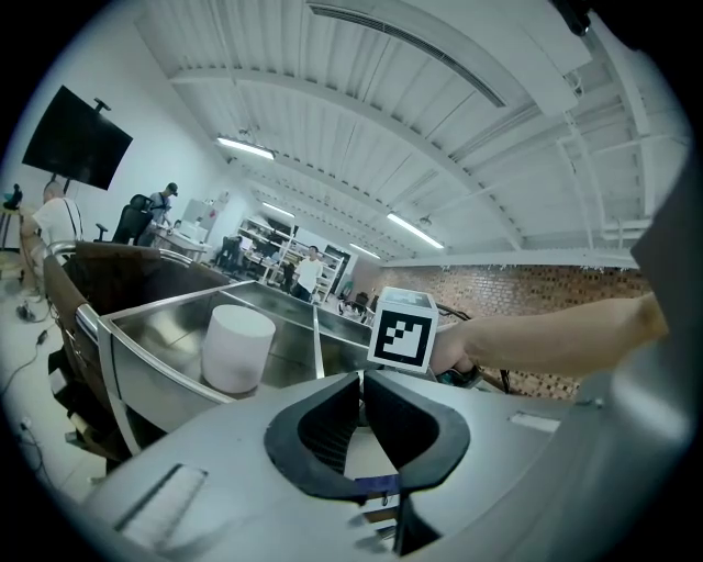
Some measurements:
A straight line from the surface at 336,144 to the surface at 276,177 would be 2.19 meters long.
The surface at 336,144 is at a depth of 1.88 meters.
In this image, the depth of the surface at 452,144 is roughly 1.22 meters.
From the lens, the surface at 276,177 is about 3.30 meters away.
The surface at 275,242 is at a depth of 3.88 meters.
